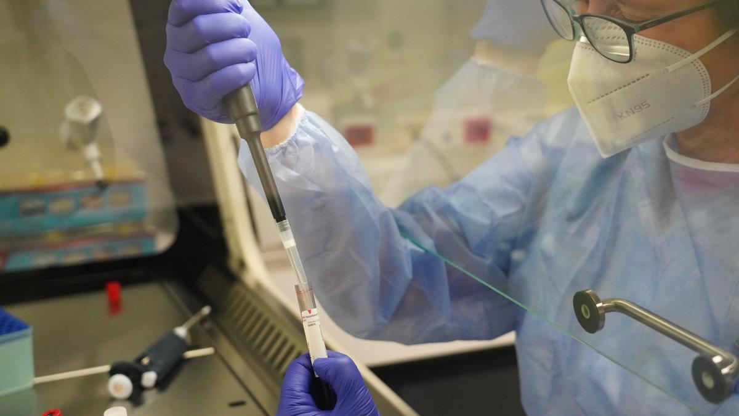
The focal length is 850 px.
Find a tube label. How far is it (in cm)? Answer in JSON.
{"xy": [313, 334], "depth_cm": 66.9}
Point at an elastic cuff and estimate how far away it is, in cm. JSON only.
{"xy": [292, 132], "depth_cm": 74.4}
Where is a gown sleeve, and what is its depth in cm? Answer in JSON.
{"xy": [389, 240], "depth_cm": 80.4}
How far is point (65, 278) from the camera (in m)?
1.099
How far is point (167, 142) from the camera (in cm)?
116.9
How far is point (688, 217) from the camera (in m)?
0.664
